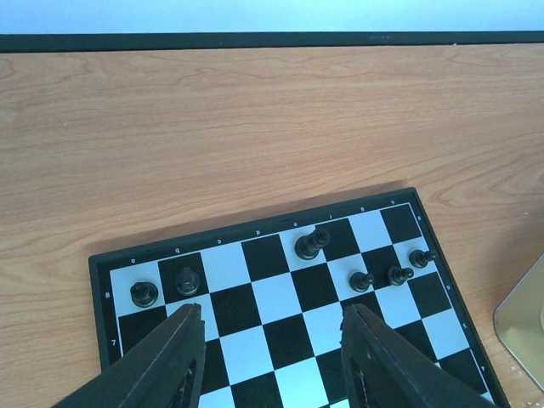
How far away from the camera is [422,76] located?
0.387 m

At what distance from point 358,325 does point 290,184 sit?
0.227m

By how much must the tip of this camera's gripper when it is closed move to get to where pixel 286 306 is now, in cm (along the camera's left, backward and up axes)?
(-1.1, -15.4, -4.1)

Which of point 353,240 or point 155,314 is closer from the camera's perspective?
point 155,314

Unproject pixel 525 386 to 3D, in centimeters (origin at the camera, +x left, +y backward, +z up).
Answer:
(-21.7, -28.0, -15.4)

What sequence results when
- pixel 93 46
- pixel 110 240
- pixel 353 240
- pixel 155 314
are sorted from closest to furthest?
pixel 155 314, pixel 110 240, pixel 353 240, pixel 93 46

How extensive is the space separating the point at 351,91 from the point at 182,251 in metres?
0.245

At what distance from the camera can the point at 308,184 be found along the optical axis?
0.308 m

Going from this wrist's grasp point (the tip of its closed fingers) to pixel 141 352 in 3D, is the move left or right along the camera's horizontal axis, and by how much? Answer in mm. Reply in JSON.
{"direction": "left", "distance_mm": 27}

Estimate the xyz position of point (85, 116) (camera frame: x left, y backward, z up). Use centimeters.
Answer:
(16.1, -28.9, 7.7)

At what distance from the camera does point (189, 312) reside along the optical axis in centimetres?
8.8

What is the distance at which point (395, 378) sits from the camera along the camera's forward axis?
0.061 meters

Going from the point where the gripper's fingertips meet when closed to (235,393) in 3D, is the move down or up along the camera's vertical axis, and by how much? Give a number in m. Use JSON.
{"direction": "down", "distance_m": 0.092}

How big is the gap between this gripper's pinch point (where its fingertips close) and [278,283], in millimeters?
161

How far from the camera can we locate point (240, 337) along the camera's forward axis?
0.772 ft

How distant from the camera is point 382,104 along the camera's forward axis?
14.18 inches

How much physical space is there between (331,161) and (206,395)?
221 mm

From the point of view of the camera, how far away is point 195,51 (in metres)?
0.337

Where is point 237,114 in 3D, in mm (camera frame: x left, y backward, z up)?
(31, -320, 87)

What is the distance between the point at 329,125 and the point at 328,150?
0.029 metres

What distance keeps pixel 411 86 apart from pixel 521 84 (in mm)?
161

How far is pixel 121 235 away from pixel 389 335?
236mm

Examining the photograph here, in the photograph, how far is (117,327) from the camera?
8.77 inches

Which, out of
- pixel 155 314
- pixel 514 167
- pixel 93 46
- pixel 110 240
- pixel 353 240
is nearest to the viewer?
pixel 155 314

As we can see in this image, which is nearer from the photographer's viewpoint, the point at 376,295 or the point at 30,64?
the point at 376,295

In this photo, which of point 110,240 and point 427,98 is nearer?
point 110,240

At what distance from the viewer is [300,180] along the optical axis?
0.308m
